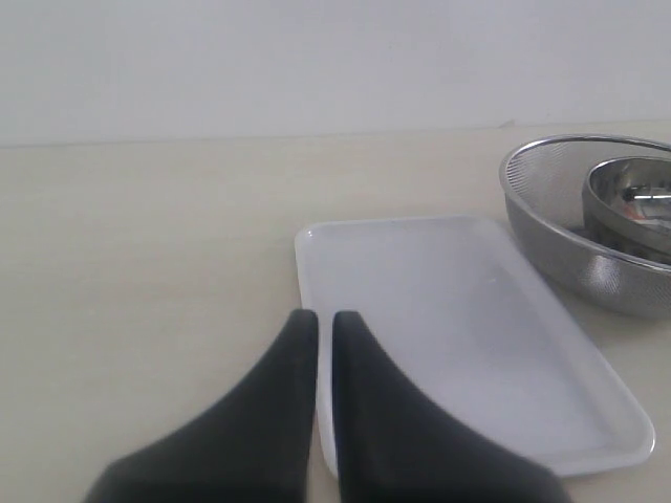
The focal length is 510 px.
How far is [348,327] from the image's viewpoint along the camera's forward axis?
10.5cm

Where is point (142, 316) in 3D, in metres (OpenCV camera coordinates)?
(-0.142, 0.066, 0.384)

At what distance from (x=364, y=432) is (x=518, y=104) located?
0.694 meters

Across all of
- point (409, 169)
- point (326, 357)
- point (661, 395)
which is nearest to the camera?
point (326, 357)

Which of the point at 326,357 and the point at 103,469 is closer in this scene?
the point at 326,357

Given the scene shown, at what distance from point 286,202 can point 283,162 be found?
9.3 cm

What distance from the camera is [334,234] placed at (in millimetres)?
473

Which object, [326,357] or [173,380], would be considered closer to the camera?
[326,357]

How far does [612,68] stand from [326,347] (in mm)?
716

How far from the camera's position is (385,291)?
0.409 metres

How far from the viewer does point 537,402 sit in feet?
1.055

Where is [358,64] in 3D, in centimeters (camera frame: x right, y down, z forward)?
(3.0, -19.9, 63.0)

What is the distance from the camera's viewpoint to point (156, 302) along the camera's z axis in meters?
0.397

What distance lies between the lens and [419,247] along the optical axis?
1.507ft

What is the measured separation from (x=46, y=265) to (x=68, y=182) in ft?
0.496

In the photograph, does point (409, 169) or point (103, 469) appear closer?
point (103, 469)

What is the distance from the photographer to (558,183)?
487 mm

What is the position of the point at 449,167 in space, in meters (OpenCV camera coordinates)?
(0.134, -0.071, 0.599)

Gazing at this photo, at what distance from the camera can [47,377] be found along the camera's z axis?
1.106 ft

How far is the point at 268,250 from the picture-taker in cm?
45.4

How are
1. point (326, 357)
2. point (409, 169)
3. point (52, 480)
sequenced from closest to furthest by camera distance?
point (326, 357) → point (52, 480) → point (409, 169)

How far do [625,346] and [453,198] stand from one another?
8.71 inches
